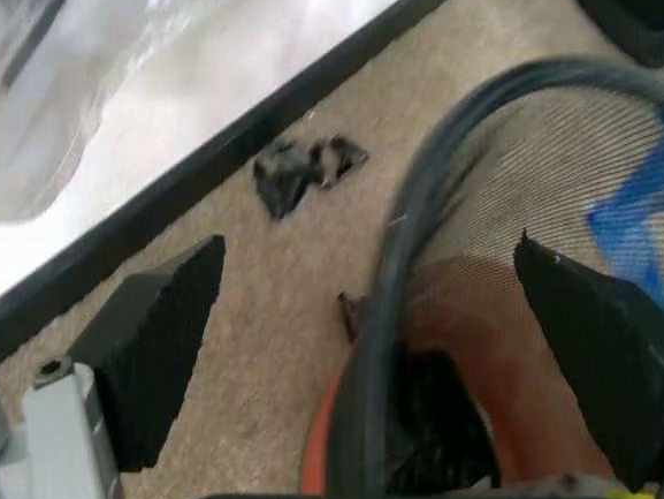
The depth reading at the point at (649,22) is 22.0 inches.
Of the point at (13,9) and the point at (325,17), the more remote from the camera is the point at (325,17).
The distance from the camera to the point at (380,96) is 17.7 inches.
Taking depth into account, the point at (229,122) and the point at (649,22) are 25.5 inches apart.
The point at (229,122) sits 12.5 inches from the camera.
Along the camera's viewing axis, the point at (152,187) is 11.4 inches out.
